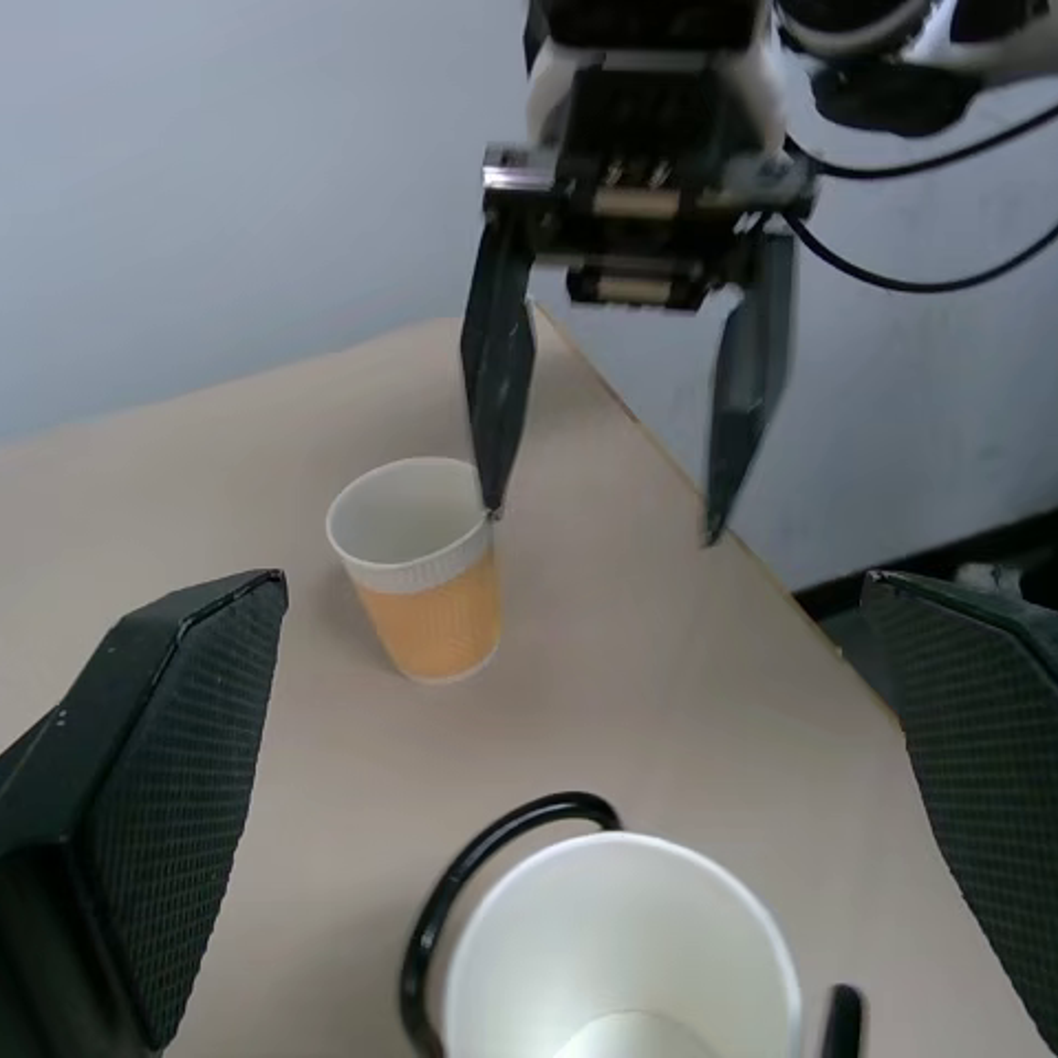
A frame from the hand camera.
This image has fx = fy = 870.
The true width of the paper cup at (391, 519) is 57 millimetres.
At full length, the paper cup at (391, 519) measures close to 100 millimetres.
The paper cup at (391, 519) lies at roughly 384 millimetres from the camera.
